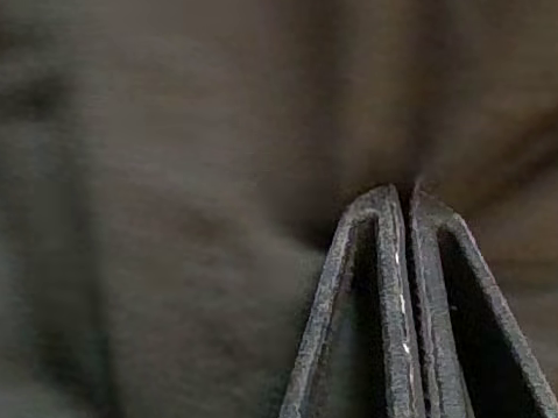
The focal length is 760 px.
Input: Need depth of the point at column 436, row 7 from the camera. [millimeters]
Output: about 132 millimetres
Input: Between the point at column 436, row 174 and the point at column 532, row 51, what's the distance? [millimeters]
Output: about 31 millimetres
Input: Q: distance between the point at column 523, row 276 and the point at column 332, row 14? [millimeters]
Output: about 63 millimetres
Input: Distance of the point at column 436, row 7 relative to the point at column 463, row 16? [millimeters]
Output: about 6 millimetres
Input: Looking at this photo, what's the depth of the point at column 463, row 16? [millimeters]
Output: about 134 millimetres
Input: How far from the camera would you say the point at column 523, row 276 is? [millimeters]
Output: about 145 millimetres
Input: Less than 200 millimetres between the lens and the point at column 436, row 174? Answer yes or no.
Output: yes
